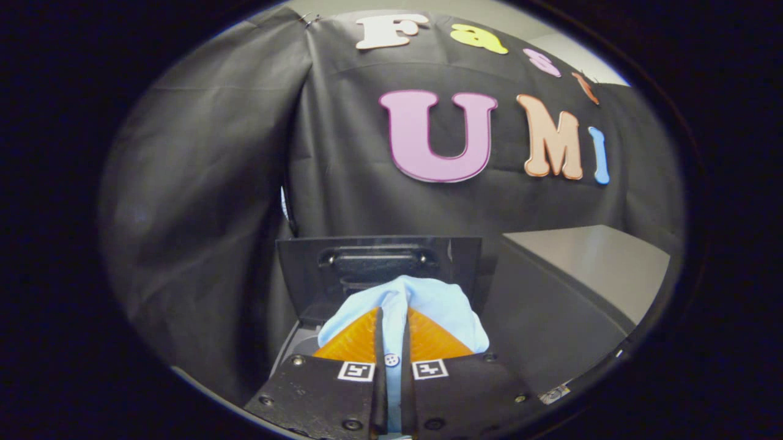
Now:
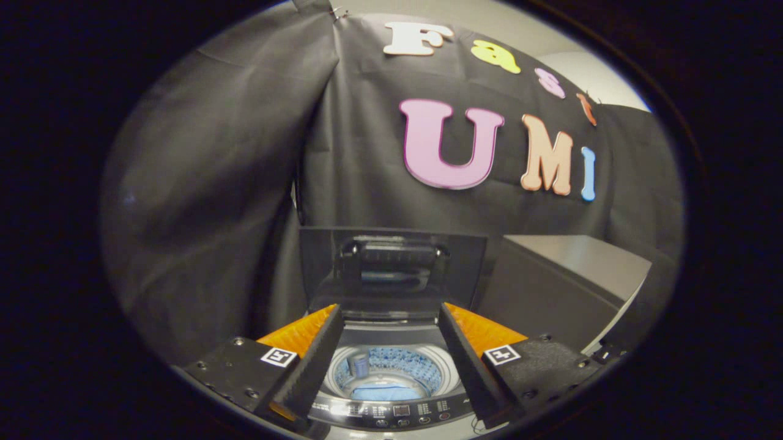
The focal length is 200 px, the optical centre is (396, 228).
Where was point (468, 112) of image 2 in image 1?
[456, 98]
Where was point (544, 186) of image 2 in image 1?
[552, 171]
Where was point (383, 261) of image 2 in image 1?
[360, 270]
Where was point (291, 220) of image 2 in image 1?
[282, 230]
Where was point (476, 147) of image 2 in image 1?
[469, 134]
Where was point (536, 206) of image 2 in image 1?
[546, 195]
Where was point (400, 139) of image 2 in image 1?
[386, 135]
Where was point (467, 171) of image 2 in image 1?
[463, 161]
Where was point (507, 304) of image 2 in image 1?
[510, 314]
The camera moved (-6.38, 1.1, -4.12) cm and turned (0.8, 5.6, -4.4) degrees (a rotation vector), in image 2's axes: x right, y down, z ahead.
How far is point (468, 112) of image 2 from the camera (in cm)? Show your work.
Same point in image 1: (456, 98)
Lens distortion: too large to triangulate
Estimated depth ≈ 44.9 cm
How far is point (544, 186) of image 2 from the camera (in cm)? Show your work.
Same point in image 1: (552, 171)
Lens distortion: too large to triangulate
Estimated depth ≈ 53.6 cm
